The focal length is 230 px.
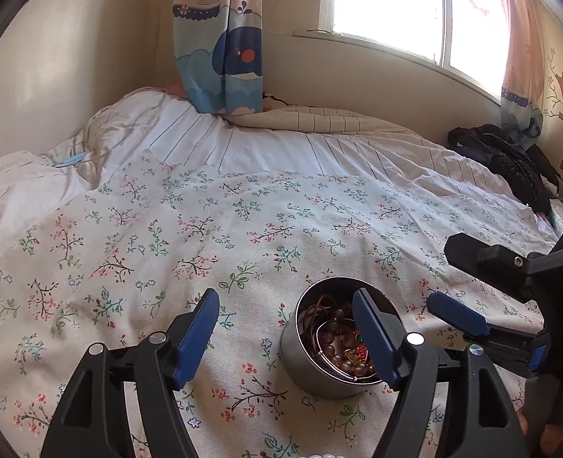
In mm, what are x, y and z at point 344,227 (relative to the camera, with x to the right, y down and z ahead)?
(90, -3, 322)

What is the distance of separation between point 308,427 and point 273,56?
1107mm

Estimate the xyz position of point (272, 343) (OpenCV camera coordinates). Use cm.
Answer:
(-0.8, 9.7, 17.9)

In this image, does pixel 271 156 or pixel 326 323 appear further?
pixel 271 156

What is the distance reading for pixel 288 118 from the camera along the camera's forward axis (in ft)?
2.432

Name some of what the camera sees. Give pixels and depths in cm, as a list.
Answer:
- floral bedspread (249, 229): 30.6 cm

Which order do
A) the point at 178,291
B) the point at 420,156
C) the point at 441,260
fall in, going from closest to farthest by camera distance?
the point at 178,291 < the point at 441,260 < the point at 420,156

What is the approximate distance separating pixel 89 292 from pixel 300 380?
0.716ft

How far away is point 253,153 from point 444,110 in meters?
0.990

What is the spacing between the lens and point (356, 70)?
0.788m

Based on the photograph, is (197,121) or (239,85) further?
(239,85)

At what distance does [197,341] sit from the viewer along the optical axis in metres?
0.085

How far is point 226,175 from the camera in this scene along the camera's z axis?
48.3 centimetres

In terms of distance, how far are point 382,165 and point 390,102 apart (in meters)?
0.520

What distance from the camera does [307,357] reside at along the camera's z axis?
134 millimetres

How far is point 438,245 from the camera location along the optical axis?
28.0 cm

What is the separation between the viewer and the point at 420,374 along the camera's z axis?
0.054 metres

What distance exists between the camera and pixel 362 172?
502 millimetres
